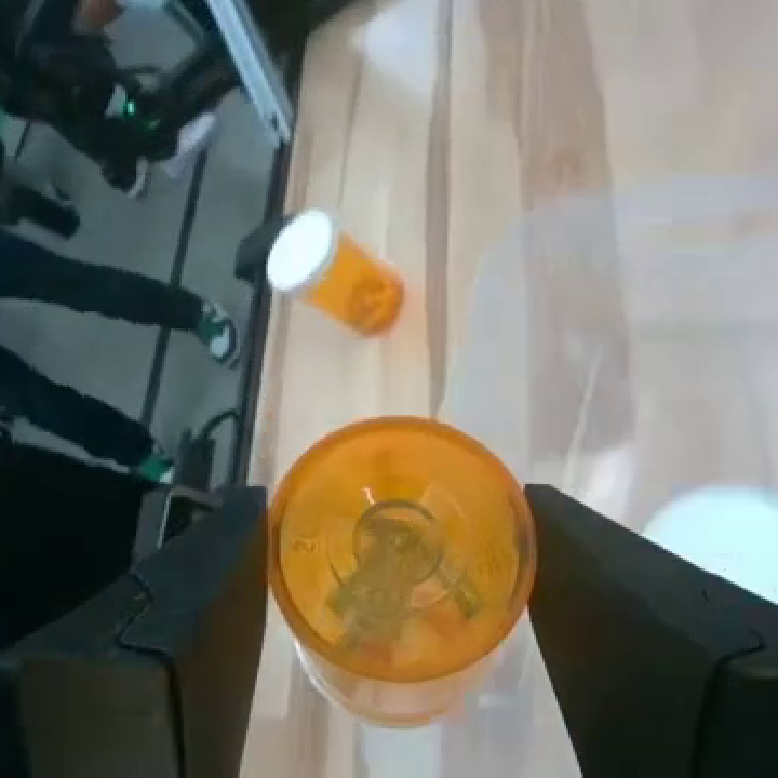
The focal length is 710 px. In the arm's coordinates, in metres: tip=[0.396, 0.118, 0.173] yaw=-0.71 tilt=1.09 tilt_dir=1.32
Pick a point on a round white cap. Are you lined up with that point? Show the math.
Round white cap: pixel (738, 528)
Where the gripper would land if it went straight down: (399, 515)
Offset right in the picture ~ 0.030 m
Offset up in the picture ~ 0.020 m
Picture right, in the arm's axes = (cos(yaw), sin(yaw)) = (cos(-0.71), sin(-0.71)) = (0.758, -0.652)
Picture up, in the arm's axes = (-sin(yaw), cos(yaw)) = (0.652, 0.758)
Move = offset right * picture right + offset up * picture up = 0.030 * (0.758, -0.652) + 0.020 * (0.652, 0.758) = (0.036, -0.004) m
Goal = tip + move = (0.396, 0.118) + (0.036, -0.004) = (0.432, 0.114) m
Length of the move = sqrt(0.036**2 + (-0.004)**2) = 0.036 m
Lined up (within 0.02 m)? 0.036 >= 0.02, so no
